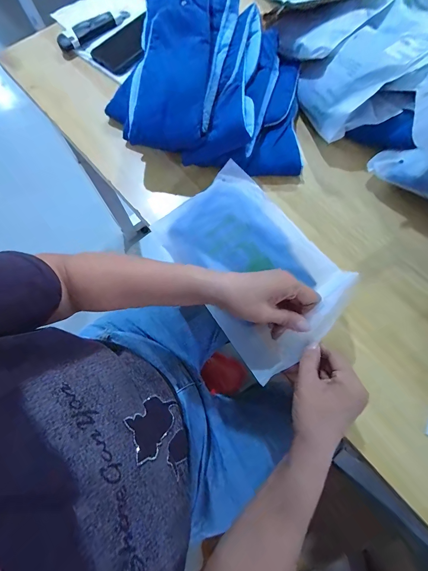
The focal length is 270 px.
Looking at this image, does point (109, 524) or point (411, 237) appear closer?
point (109, 524)

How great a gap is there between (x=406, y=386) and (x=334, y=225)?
242mm

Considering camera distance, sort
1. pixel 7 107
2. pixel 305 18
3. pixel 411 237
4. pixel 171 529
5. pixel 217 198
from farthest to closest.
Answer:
pixel 7 107 → pixel 305 18 → pixel 411 237 → pixel 217 198 → pixel 171 529

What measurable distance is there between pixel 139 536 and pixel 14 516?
9.9cm

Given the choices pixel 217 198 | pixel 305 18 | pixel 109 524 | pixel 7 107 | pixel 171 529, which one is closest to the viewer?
pixel 109 524

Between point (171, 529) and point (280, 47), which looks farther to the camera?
point (280, 47)

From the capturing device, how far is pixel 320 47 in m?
0.434

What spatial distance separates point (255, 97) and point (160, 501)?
52.5 centimetres

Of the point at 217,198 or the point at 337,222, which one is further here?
the point at 337,222

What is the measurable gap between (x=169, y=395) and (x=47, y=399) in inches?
6.83

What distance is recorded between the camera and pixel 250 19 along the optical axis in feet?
1.437

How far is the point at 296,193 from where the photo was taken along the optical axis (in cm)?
43.6

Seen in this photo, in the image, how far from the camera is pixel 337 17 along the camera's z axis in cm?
45.1

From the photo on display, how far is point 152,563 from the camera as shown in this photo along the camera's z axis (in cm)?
21.0

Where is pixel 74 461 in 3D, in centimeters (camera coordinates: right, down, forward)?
(-9.8, 12.4, 19.3)

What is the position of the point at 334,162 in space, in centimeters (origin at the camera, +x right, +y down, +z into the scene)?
(19.9, -20.2, 45.0)

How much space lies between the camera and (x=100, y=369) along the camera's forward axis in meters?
0.265

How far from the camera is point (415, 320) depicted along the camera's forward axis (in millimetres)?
380

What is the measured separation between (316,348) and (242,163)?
29.7 cm

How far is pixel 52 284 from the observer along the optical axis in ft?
0.969

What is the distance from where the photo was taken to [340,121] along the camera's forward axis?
0.413 metres

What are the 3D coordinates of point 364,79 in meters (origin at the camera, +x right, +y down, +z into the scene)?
(0.219, -0.299, 0.397)

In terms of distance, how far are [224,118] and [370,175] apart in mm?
251
